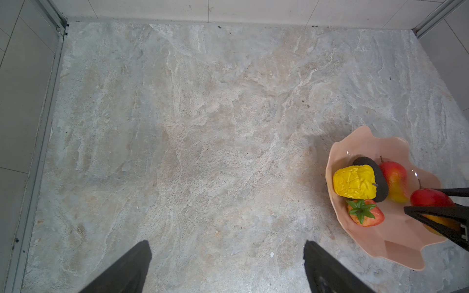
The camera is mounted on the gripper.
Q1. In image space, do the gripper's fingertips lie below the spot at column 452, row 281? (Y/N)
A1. N

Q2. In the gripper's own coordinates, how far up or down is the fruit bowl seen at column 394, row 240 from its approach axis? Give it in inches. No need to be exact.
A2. Down 8 inches

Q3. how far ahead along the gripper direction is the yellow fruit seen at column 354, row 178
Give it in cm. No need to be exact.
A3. About 20 centimetres

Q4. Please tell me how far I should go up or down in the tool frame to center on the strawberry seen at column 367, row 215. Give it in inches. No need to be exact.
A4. Down 6 inches

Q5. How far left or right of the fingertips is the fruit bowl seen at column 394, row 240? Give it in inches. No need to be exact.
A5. Right 13 inches

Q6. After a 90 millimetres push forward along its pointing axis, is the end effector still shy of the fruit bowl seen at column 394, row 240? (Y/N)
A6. Y

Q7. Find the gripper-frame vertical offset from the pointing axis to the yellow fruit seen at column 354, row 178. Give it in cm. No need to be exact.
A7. Down 10 centimetres

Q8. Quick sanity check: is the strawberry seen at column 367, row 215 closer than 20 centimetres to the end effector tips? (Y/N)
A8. N

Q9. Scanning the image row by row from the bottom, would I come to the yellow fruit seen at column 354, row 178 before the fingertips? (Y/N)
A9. N

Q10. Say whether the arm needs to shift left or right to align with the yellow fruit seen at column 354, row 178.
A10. Right

